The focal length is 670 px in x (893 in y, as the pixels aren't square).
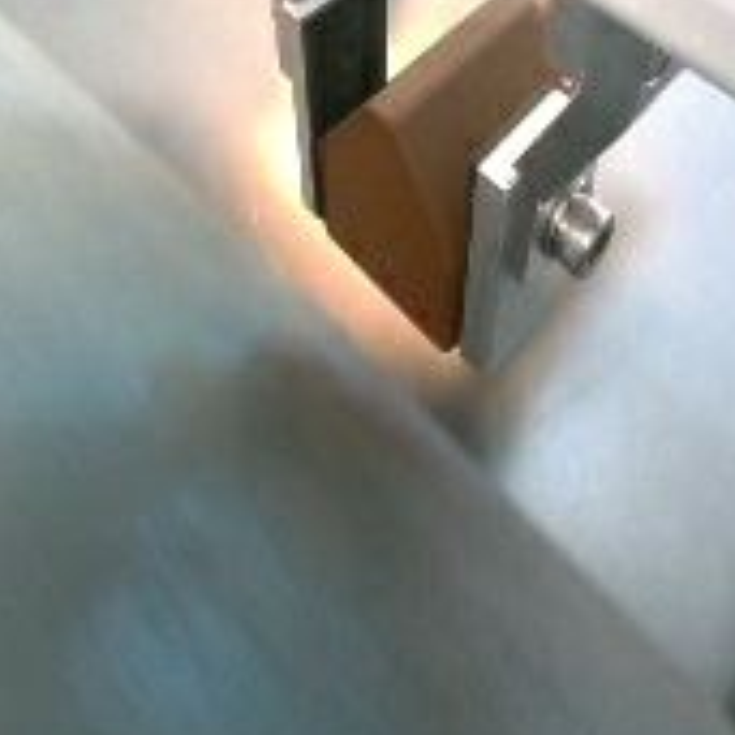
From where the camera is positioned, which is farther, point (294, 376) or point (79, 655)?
point (294, 376)

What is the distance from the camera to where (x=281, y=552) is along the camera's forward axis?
3.82 inches

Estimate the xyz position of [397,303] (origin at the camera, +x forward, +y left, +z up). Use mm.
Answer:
(145, -7, 10)

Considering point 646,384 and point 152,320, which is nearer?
point 152,320

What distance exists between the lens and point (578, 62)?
0.10 meters

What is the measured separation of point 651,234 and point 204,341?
0.448ft

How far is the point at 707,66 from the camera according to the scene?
0.206ft

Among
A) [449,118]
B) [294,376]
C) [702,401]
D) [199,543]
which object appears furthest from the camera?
[702,401]

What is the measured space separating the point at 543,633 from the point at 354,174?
7.5cm

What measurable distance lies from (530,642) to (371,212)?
69 millimetres

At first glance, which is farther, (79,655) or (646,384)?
(646,384)

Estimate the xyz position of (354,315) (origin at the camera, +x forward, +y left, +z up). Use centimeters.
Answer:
(19.3, 0.4, 1.1)

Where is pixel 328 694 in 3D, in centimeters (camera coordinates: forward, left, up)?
(8.1, 0.5, -3.0)

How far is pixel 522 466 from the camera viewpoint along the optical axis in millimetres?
168

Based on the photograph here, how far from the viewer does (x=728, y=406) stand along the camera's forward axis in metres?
0.17

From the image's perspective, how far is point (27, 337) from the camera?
10.5 centimetres

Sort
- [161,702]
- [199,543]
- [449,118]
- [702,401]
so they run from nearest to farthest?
[161,702]
[199,543]
[449,118]
[702,401]

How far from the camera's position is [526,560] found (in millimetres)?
136

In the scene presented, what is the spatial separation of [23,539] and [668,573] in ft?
0.44

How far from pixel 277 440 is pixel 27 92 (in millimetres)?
134

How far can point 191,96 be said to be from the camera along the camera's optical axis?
0.793 ft

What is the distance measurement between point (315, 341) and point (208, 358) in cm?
4.2

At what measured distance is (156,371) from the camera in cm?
11.7
